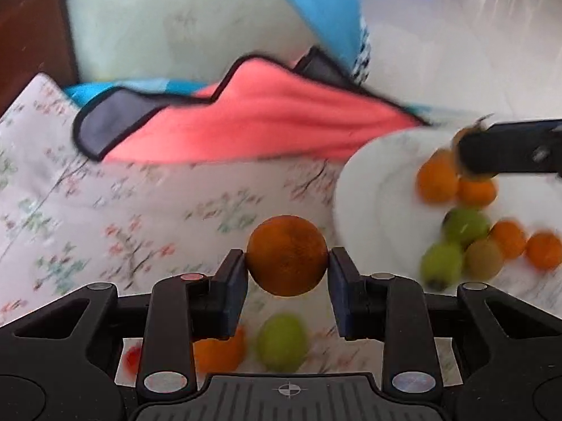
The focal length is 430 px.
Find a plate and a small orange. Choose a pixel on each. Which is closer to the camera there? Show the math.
Plate: pixel (386, 229), depth ~ 29.0 cm
Small orange: pixel (285, 252), depth ~ 13.9 cm
Comparison: 13.9 < 29.0
Answer: small orange
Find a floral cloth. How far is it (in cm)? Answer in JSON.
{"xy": [36, 221], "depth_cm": 27.6}
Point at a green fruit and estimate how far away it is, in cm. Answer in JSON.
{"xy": [282, 341], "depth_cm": 20.4}
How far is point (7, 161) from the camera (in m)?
0.283
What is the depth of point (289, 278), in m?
0.138
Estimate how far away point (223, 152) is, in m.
0.339
